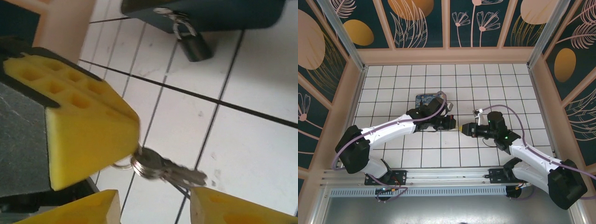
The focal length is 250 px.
[request] I'd like the distance from the camera to the key at pixel (169, 170). Tell me briefly.
[reply] The camera is 11.2 cm from the key at pixel (169, 170).
[request] Find the depth of the padlock at pixel (192, 45). Tell me briefly.
[reply] I'd say 25.6 cm.
[request] Is pixel (93, 201) in front of pixel (4, 180), as seen from the camera?
[reply] yes
[request] How far does pixel (242, 88) sit from pixel (186, 54)? Tell me briefly.
[reply] ~8.0 cm
